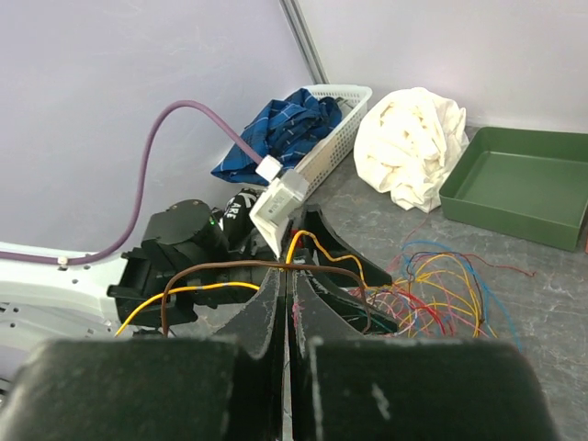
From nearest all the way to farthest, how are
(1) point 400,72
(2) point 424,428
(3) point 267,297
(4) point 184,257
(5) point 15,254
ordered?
(2) point 424,428
(3) point 267,297
(4) point 184,257
(5) point 15,254
(1) point 400,72

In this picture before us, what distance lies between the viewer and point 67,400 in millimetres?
31

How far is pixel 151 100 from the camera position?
0.743 meters

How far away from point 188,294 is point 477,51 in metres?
0.660

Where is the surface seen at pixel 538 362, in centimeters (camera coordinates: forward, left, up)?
(43.5, -30.2, -17.3)

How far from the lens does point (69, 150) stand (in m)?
0.674

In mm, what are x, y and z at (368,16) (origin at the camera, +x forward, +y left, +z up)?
(755, -162, 435)

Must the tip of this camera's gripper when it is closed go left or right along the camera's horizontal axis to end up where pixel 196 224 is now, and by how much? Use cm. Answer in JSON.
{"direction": "left", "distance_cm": 8.2}

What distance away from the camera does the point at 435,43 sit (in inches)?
27.54

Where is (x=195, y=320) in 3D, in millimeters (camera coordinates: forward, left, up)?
(385, 104, -106)

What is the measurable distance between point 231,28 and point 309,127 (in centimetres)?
31.5

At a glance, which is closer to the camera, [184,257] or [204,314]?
[184,257]

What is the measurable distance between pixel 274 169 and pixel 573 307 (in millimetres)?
429

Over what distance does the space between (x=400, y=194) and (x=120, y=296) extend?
1.664ft

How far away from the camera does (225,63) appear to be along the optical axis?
0.824m

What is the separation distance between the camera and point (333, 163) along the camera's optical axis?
819 millimetres

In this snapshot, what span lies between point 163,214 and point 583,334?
1.665ft

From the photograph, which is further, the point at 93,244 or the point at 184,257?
the point at 93,244

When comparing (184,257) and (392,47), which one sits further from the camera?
(392,47)

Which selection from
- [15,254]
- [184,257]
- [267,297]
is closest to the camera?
[267,297]

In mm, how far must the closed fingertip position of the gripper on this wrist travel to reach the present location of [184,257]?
189

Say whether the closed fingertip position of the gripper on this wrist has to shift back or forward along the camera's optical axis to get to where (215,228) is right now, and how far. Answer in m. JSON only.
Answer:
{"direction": "forward", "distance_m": 0.178}

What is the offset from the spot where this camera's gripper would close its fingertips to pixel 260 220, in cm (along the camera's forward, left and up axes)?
(17.4, 2.7, 2.1)

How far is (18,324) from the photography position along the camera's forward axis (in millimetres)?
433

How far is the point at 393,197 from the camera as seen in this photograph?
68.3 centimetres

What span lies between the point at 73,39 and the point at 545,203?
840 millimetres

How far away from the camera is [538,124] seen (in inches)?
26.74
